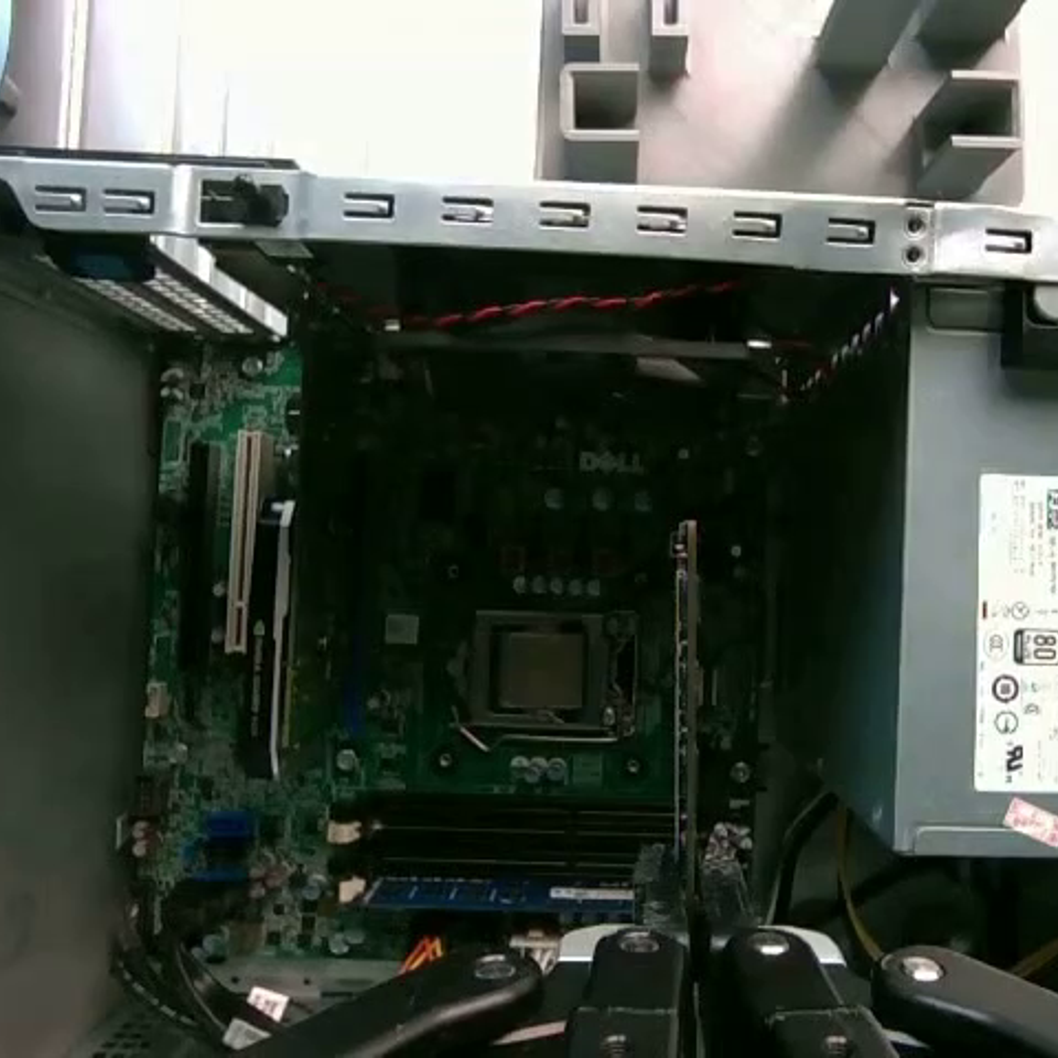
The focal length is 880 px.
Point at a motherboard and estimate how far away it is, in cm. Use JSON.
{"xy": [430, 706], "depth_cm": 34.9}
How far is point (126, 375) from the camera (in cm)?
33.0
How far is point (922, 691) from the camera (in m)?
0.21
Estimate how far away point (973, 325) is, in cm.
21.5
